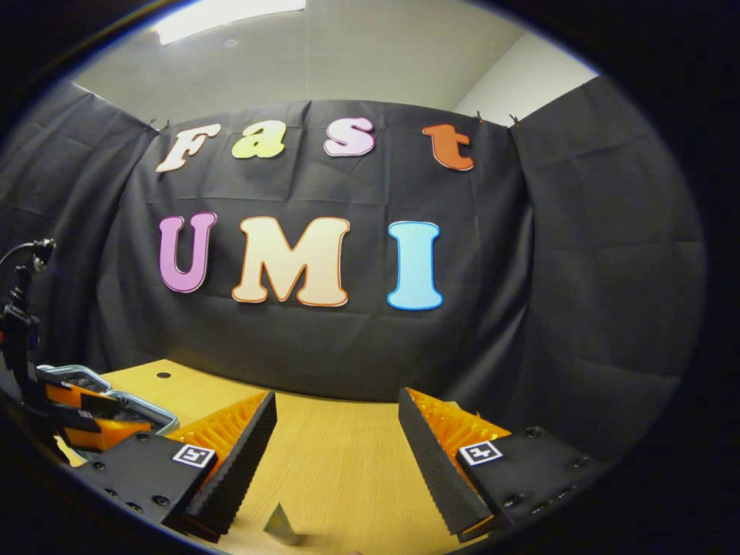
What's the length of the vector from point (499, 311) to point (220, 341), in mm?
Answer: 947 millimeters
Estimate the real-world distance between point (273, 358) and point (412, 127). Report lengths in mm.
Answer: 1118 millimeters
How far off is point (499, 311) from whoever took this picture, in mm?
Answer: 783 millimeters
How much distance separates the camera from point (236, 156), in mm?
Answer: 745 millimeters
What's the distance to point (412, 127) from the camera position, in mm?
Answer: 847 millimeters
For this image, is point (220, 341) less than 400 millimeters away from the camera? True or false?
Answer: false
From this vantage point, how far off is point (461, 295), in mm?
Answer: 750 millimeters
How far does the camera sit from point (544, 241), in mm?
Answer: 775 millimeters
